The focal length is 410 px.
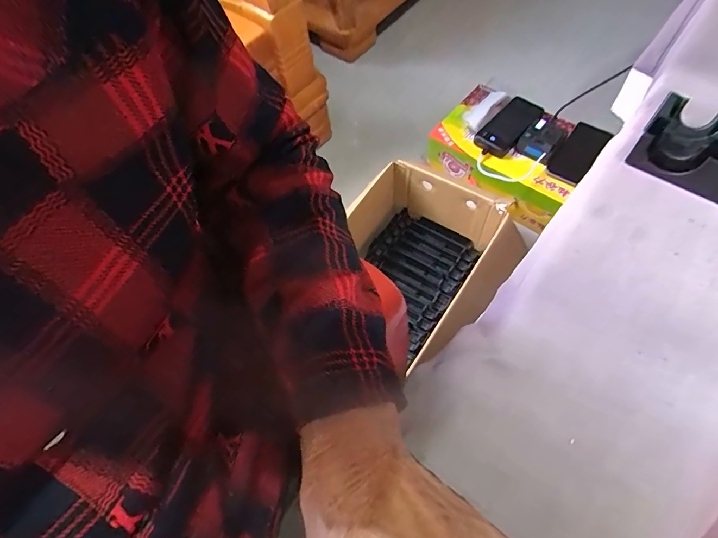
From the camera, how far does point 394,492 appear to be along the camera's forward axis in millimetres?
170

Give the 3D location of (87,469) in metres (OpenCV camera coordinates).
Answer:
(-0.119, 0.087, 0.176)

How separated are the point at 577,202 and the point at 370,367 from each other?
8.79 inches

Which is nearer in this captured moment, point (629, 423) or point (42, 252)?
point (42, 252)

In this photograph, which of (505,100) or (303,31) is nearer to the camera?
(303,31)

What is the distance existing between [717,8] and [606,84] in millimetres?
524

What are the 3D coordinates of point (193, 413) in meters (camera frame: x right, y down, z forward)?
(-0.089, 0.078, 0.219)

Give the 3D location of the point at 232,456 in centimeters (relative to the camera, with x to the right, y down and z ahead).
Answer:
(-8.0, 11.8, 25.7)

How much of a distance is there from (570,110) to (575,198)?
90.2cm

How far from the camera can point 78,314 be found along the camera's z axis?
0.150 m

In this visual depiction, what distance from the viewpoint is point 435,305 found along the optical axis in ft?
2.614

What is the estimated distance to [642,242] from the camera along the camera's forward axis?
0.282 metres

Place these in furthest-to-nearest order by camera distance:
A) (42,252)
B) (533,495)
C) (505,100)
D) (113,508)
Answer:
(505,100) > (533,495) > (113,508) > (42,252)

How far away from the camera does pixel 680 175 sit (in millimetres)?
302

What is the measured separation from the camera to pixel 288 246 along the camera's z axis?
0.246 m

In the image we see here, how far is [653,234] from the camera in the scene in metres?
0.287

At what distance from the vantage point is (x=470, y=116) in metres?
1.017

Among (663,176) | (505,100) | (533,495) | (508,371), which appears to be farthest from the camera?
(505,100)

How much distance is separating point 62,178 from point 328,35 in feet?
4.450

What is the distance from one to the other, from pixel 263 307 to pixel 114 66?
139mm

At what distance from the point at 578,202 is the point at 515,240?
0.463 m

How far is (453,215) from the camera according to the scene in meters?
0.817

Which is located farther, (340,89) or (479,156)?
(340,89)
